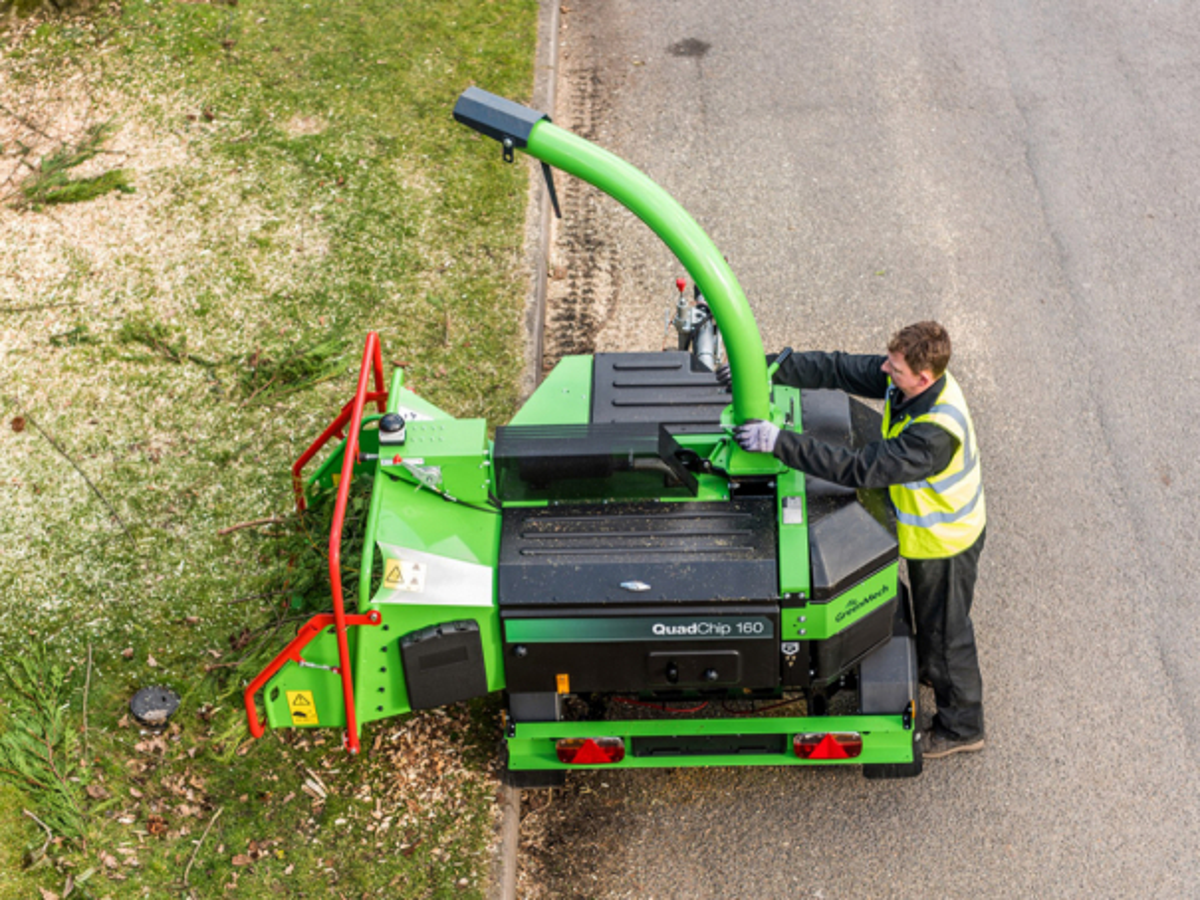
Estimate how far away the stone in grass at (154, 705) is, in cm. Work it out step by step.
Opposite edges: (129, 705), (179, 705)
Physical size ≈ 22.6 cm
Size in pixels = 179 − 129 = 50 px
Focal length ≈ 1190 px
Depth = focal length × physical size / size in pixels = 1190 × 22.6 / 50 = 537.9 cm
